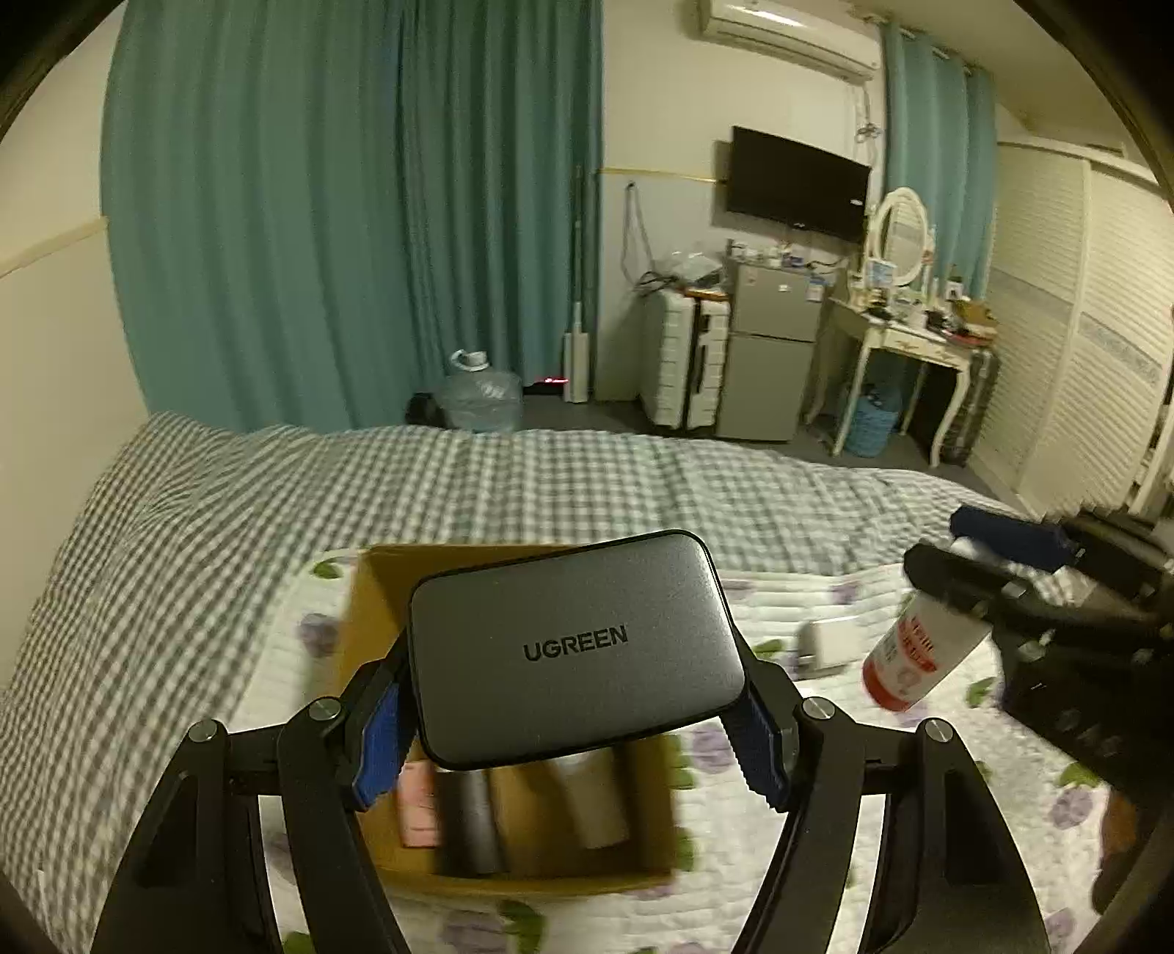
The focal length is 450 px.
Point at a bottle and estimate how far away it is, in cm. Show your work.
Location: (478, 398)
Opposite edges: (440, 390), (520, 390)
Size in pixels = 520 - 440 = 80 px
Actual size: about 29.5 cm
Distance from the camera = focal length * actual size / size in pixels = 450 * 29.5 / 80 = 165.9 cm
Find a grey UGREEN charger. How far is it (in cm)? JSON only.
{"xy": [572, 650], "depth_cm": 8.3}
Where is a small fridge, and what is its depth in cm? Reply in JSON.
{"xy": [776, 303], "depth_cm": 153.3}
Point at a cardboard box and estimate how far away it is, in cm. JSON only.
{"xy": [548, 859], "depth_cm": 23.2}
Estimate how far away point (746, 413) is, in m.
1.831
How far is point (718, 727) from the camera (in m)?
0.312
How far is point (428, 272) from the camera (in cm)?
188.6
